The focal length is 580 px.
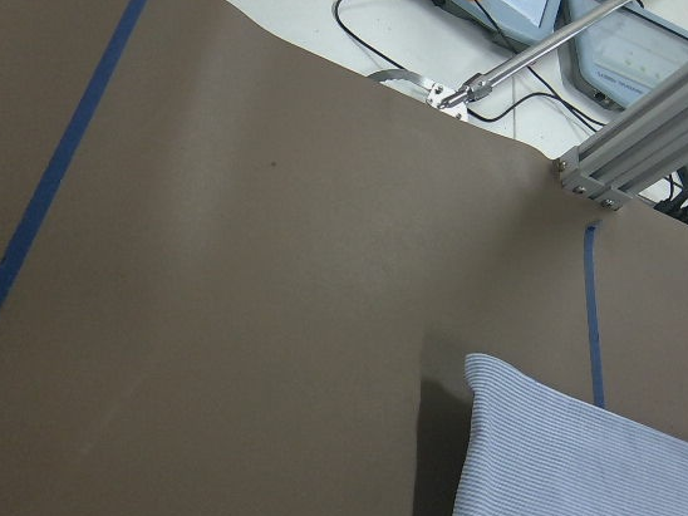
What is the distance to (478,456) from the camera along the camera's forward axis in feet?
1.09

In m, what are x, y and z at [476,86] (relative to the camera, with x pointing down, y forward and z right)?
(-0.189, 0.645, 0.146)

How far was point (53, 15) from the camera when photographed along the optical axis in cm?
37.5

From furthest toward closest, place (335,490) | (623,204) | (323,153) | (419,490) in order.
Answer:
1. (623,204)
2. (323,153)
3. (419,490)
4. (335,490)

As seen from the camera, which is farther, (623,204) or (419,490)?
(623,204)

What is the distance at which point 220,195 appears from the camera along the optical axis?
370 millimetres

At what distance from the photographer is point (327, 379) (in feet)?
1.14

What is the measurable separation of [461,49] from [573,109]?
17.2cm

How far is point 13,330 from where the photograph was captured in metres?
0.29

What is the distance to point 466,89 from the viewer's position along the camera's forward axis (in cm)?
63.9

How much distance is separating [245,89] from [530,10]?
1.652 ft

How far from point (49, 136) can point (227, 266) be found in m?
0.13

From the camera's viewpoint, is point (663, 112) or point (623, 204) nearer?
point (663, 112)

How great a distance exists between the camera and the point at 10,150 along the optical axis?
327 millimetres

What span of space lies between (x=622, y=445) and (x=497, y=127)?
39.5 cm

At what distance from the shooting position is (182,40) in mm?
409

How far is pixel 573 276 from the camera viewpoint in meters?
0.47

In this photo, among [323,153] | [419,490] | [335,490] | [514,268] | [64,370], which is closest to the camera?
[64,370]

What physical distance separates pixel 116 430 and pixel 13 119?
0.614ft

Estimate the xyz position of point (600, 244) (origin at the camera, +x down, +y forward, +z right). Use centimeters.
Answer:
(-1.2, 50.6, 22.2)

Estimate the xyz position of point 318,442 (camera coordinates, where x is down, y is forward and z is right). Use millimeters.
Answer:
(105, 330, -15)

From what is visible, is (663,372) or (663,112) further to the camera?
(663,372)

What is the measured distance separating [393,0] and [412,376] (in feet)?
1.66
